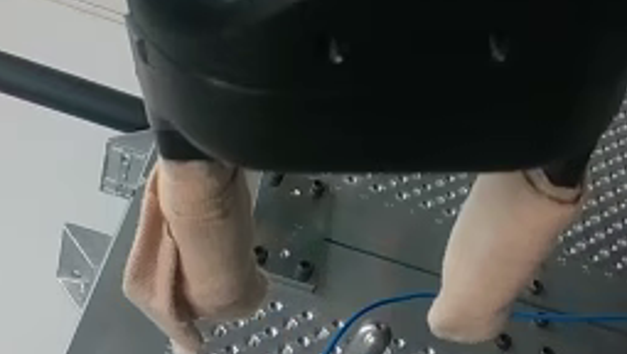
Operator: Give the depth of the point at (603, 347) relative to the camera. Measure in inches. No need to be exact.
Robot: Estimated at 20 in.
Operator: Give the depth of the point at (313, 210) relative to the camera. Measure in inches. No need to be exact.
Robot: Estimated at 20 in.
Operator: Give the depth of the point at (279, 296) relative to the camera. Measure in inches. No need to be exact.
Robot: Estimated at 18 in.
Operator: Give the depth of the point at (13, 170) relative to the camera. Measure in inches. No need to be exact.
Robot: Estimated at 56 in.
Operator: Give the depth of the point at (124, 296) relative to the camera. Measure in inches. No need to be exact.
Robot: Estimated at 16 in.
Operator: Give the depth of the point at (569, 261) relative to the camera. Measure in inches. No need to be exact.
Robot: Estimated at 22 in.
